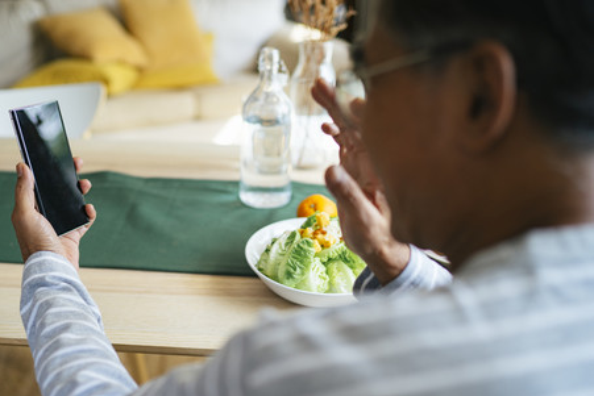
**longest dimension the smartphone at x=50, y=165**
17 centimetres.

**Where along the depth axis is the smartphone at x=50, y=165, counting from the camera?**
121 centimetres.

